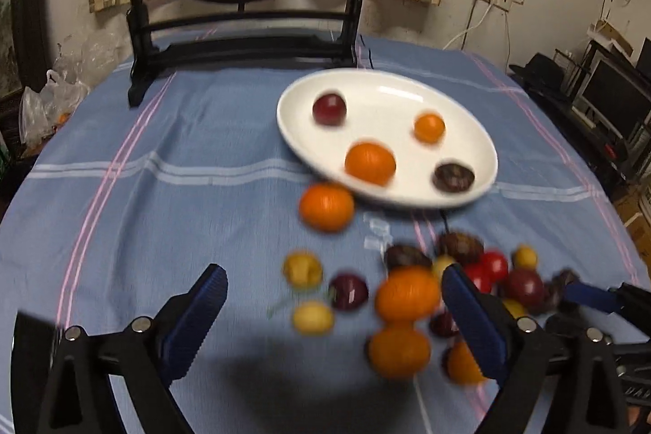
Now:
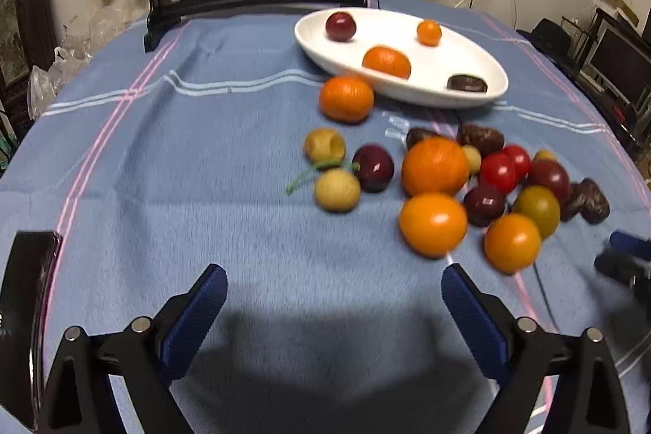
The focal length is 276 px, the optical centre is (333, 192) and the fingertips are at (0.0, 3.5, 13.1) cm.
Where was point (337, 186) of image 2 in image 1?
[313, 321]
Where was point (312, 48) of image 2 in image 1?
[294, 143]
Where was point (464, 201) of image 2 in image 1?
[433, 325]
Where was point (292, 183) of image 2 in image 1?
[272, 307]
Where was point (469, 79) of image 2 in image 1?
[456, 169]
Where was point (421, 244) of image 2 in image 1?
[387, 372]
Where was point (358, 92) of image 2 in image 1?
[338, 206]
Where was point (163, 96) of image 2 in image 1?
[144, 186]
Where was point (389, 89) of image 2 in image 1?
[371, 195]
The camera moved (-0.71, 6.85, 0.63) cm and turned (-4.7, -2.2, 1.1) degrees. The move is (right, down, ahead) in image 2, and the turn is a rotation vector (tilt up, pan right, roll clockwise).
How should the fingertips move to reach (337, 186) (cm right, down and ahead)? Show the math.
Match in image 1: (313, 321)
Lens distortion: too large to triangulate
Depth by eye ≈ 15.5 cm
Right of the camera = (x − centre x) × depth / focal length = (337 − 333) × 15.5 / 276 = 0.2 cm
Down from the camera = (y − centre y) × depth / focal length = (186 − 192) × 15.5 / 276 = -0.3 cm
Offset = (right, down, depth) − fingertips = (0.2, -0.3, 15.5) − (0.0, 3.5, 13.1) = (0.2, -3.8, 2.4) cm
Between the fingers? no
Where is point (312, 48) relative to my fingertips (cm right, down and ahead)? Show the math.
Match in image 1: (294, 143)
Lens distortion: too large to triangulate
Depth by eye ≈ 22.4 cm
Right of the camera ≈ -1.9 cm
Down from the camera ≈ -12.9 cm
Offset = (right, down, depth) − fingertips = (-1.9, -12.9, 22.4) − (0.0, 3.5, 13.1) = (-1.9, -16.4, 9.3) cm
Between the fingers? no
